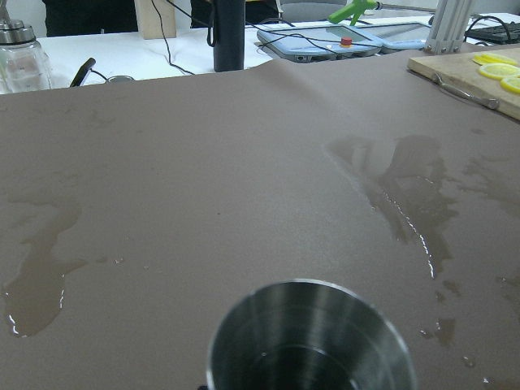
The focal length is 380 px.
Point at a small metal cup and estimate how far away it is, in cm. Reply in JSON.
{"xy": [309, 344], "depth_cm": 11.2}
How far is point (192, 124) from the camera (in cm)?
43.3
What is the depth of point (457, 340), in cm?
22.7
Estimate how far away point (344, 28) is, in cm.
114.8
